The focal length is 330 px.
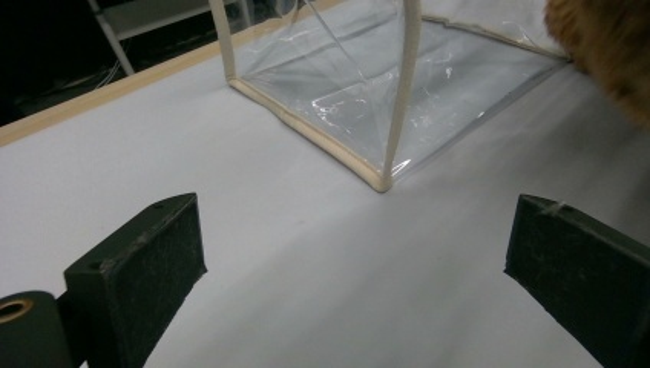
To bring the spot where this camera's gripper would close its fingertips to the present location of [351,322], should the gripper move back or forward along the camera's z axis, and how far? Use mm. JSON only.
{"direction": "forward", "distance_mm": 46}

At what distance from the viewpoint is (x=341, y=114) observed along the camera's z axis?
0.280 metres

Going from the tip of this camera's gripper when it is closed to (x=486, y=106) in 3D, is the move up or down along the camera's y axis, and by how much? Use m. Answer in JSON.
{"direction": "up", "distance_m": 0.071}

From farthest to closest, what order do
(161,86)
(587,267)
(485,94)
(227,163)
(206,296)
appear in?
(161,86) > (485,94) > (227,163) > (206,296) > (587,267)

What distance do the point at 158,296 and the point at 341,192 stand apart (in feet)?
0.512

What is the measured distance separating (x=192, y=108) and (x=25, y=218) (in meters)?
0.150

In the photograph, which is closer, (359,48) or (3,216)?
(3,216)

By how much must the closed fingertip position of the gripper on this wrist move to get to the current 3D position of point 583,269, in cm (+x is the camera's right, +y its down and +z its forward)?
(4.4, 1.0, -4.6)

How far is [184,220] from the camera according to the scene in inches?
3.23

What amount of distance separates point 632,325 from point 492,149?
0.188 meters

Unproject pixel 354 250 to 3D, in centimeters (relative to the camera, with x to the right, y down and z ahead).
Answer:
(1.7, 3.8, 18.8)

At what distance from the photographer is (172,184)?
0.786 ft

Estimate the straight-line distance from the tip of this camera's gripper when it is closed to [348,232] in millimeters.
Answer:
86

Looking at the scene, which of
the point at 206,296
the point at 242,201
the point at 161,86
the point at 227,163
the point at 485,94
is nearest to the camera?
the point at 206,296

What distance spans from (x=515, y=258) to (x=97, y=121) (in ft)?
1.155

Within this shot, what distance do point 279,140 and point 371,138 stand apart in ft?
0.237

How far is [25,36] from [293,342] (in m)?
2.320

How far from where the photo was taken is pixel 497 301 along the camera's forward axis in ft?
0.526

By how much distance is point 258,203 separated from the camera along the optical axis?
219 millimetres

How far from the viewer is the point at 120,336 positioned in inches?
2.36

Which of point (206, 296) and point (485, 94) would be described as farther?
point (485, 94)

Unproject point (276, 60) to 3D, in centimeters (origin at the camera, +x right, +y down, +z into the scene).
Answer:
(-5.2, -13.4, 36.0)

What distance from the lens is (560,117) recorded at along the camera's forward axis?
25.1 centimetres

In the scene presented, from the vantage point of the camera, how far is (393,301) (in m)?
0.165

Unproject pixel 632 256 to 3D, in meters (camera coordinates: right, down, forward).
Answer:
(0.058, 0.014, 0.062)

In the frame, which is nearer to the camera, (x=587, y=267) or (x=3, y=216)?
(x=587, y=267)

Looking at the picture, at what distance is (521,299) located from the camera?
160mm
